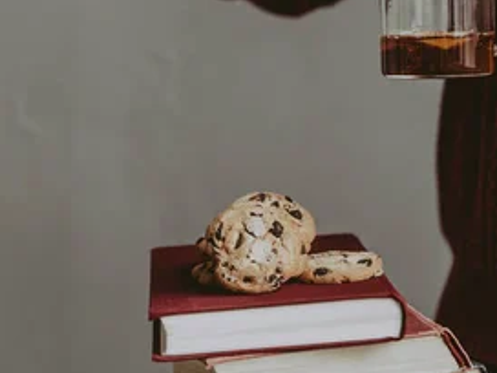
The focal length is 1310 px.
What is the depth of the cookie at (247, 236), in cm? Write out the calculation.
Endpoints: (198, 242), (313, 242)
Actual size ~ 8.5 cm
Apparent size = 313 - 198 = 115 px
Distance from the camera = focal length * actual size / apparent size = 1310 * 8.5 / 115 = 96.8 cm
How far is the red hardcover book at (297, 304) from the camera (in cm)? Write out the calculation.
Endpoints: (148, 314), (397, 292)
Actual size ~ 17.5 cm
Apparent size = sqrt((397 - 148)**2 + (314 - 292)**2) = 250 px
Distance from the camera = focal length * actual size / apparent size = 1310 * 17.5 / 250 = 91.7 cm
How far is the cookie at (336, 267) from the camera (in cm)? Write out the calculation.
Endpoints: (302, 268), (383, 267)
Actual size ~ 6.0 cm
Apparent size = sqrt((383 - 302)**2 + (268 - 267)**2) = 81 px
Distance from the camera = focal length * actual size / apparent size = 1310 * 6.0 / 81 = 97.0 cm
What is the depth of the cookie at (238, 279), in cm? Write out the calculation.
Endpoints: (191, 270), (280, 287)
Actual size ~ 6.5 cm
Apparent size = sqrt((280 - 191)**2 + (287 - 270)**2) = 91 px
Distance from the camera = focal length * actual size / apparent size = 1310 * 6.5 / 91 = 93.6 cm
